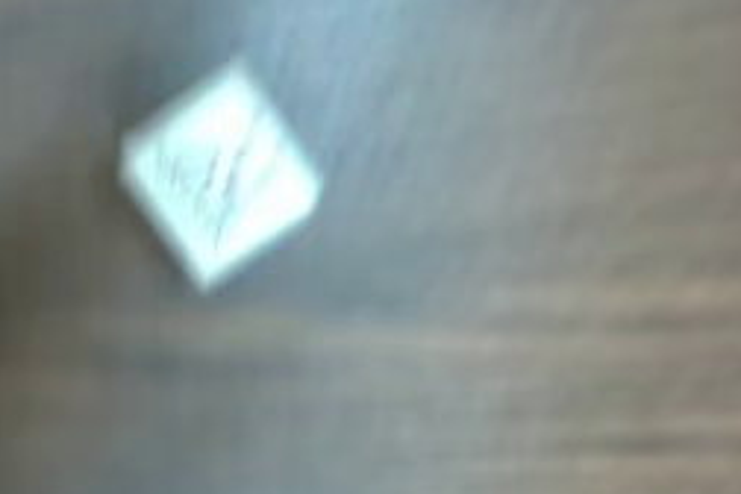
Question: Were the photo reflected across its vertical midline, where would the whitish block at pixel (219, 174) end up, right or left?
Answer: right

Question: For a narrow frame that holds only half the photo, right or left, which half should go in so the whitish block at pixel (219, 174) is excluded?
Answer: right

